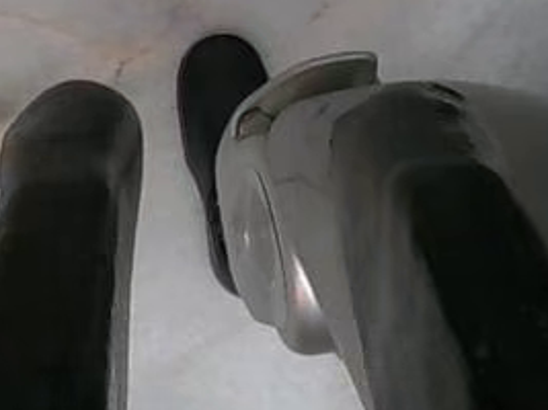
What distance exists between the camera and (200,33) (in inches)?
23.15

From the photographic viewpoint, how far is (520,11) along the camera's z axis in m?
0.619

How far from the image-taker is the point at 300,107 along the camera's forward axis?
22.8 cm

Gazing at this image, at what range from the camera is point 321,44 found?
1.979ft

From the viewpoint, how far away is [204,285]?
0.626 meters

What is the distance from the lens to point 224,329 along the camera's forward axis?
633mm

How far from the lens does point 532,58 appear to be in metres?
0.629

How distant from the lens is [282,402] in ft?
2.133

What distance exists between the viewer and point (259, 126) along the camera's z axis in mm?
318
